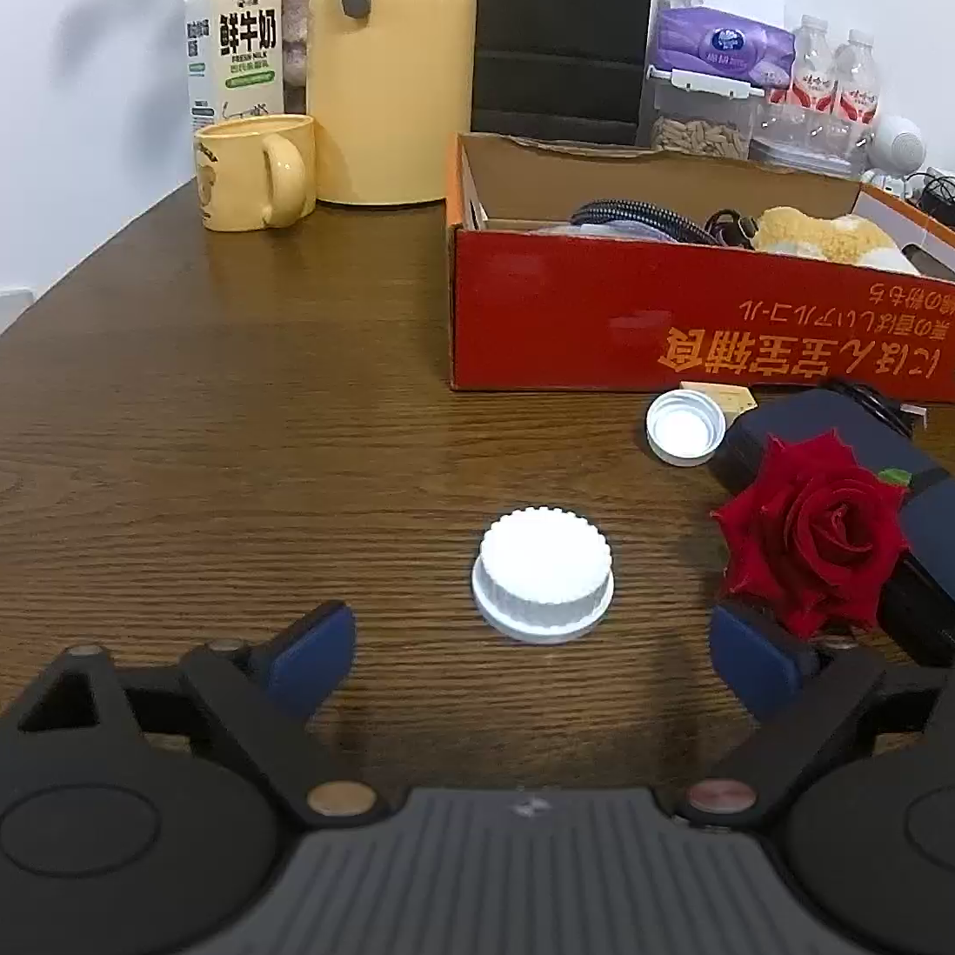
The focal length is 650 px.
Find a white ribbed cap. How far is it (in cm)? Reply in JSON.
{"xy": [544, 584], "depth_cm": 17.1}
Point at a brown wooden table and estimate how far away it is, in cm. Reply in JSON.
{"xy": [191, 434], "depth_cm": 23.8}
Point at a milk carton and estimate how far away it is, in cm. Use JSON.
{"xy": [235, 51], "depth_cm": 45.0}
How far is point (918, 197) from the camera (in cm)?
71.1
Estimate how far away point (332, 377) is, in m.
0.277
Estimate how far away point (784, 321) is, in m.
0.261
